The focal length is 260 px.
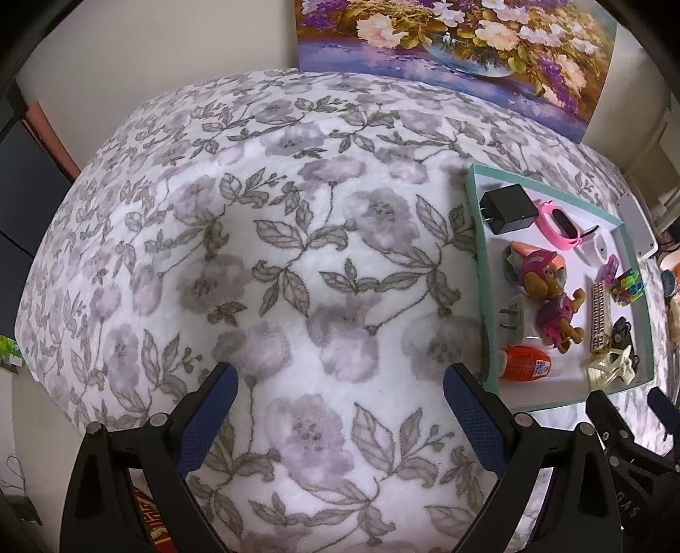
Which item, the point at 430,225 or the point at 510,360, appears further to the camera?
the point at 430,225

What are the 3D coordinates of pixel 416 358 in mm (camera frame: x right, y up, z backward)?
(59, -50, -189)

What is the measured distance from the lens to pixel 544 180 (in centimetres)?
25.5

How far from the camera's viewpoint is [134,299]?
21.5 cm

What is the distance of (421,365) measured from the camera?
0.187m

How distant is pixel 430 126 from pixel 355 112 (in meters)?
0.101

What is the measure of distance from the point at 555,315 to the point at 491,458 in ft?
0.451

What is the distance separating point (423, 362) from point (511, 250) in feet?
0.423

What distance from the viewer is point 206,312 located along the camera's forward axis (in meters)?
0.208

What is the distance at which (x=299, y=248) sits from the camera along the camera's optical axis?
226mm

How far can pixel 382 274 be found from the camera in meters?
0.214

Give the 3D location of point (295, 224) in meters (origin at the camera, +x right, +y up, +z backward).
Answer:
(-0.041, 0.064, -0.236)

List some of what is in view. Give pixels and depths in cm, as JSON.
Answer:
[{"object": "shallow teal-rimmed box", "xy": [501, 276], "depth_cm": 20.6}]

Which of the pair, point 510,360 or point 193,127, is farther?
point 193,127

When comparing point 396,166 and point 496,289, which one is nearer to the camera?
point 496,289

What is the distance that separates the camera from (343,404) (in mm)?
179

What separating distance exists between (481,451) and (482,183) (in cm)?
26.9

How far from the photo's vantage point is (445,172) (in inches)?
9.99
